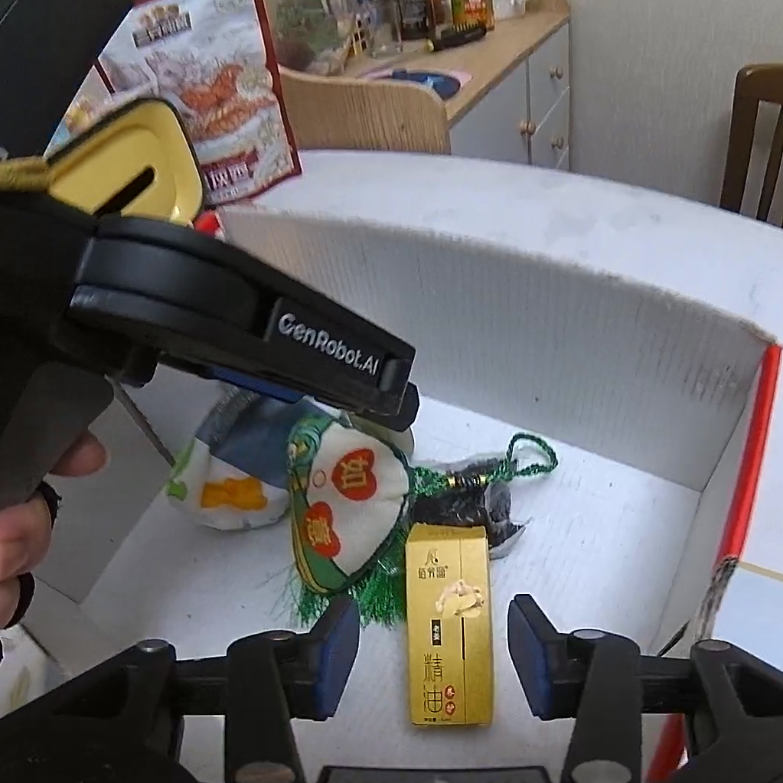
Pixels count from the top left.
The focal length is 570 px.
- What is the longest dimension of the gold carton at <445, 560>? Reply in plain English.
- Measured along its longest side, the gold carton at <445, 560> is about 7.4 centimetres.
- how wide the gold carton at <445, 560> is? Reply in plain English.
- Width-wise, the gold carton at <445, 560> comes in at 3.1 centimetres.
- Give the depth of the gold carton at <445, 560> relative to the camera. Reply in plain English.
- From where the picture was taken, the gold carton at <445, 560> is about 20.8 centimetres away.
